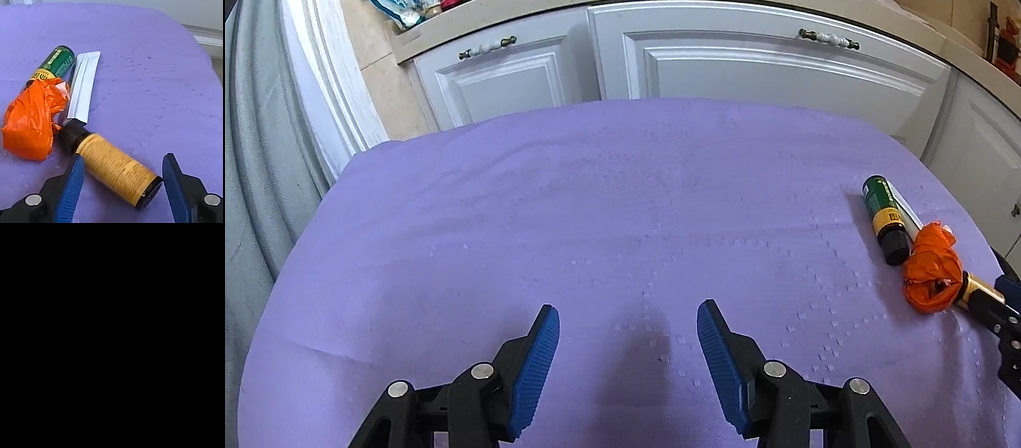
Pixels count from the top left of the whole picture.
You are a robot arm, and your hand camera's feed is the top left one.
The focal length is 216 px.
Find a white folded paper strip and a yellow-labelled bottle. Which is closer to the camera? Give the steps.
White folded paper strip: pixel (83, 87), depth: about 17.3 cm
Yellow-labelled bottle: pixel (119, 166), depth: about 11.6 cm
Depths: 11.6 < 17.3
Closer: yellow-labelled bottle
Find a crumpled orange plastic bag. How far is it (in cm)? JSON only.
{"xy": [30, 121], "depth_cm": 11.8}
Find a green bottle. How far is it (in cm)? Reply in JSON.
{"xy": [55, 62], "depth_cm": 17.8}
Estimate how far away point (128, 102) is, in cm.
17.5
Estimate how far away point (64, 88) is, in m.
0.138
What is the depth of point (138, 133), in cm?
15.5
